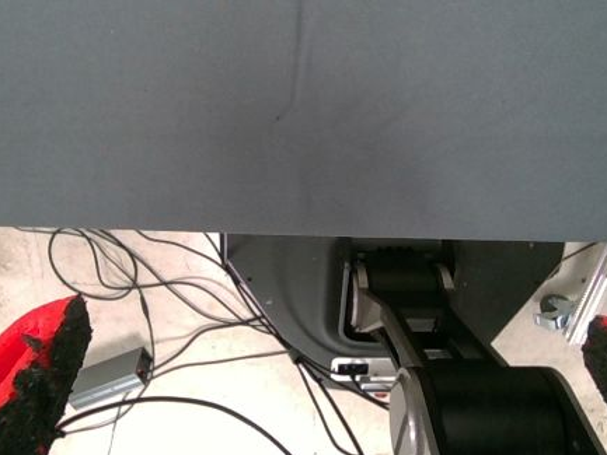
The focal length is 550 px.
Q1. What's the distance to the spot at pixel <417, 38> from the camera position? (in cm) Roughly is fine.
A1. Approximately 25 cm.

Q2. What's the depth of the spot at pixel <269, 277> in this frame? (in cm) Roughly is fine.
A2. Roughly 100 cm.

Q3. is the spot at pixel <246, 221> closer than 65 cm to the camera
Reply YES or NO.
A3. YES

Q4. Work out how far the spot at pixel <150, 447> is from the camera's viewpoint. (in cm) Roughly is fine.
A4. 161 cm, roughly.

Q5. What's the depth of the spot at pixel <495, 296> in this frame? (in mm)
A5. It's about 1024 mm away.

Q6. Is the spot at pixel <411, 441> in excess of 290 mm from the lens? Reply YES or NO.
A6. YES

